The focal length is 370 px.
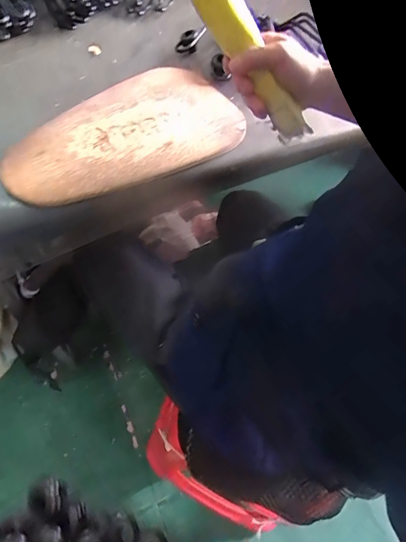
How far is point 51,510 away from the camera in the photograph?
1.150 feet

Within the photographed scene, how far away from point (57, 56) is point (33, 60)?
0.137 ft

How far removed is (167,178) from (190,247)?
0.76 meters

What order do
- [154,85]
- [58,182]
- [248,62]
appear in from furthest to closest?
1. [154,85]
2. [58,182]
3. [248,62]

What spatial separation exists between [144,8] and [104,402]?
0.99m

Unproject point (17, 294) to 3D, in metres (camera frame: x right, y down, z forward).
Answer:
(-0.337, 0.042, 0.664)

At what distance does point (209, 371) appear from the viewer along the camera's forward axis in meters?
0.43

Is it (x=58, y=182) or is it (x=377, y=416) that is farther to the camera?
(x=58, y=182)

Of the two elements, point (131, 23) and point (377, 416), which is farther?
point (131, 23)

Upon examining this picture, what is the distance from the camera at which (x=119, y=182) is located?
489mm

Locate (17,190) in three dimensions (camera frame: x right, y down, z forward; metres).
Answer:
(-0.239, -0.104, 0.464)

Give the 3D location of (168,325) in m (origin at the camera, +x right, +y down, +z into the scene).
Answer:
(-0.049, 0.076, 0.518)

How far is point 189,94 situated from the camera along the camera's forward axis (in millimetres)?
595

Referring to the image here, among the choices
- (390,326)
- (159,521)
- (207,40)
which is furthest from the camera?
(159,521)

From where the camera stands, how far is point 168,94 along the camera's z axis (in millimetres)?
588

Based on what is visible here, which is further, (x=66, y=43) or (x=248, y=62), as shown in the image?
(x=66, y=43)

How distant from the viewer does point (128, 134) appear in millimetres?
537

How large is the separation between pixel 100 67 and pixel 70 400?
0.87 metres

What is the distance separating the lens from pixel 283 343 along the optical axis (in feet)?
1.34

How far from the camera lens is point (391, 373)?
0.37 m

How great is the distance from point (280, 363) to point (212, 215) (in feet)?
3.12

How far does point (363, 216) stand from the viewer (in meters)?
0.42

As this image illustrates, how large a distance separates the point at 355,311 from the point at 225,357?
14.9cm
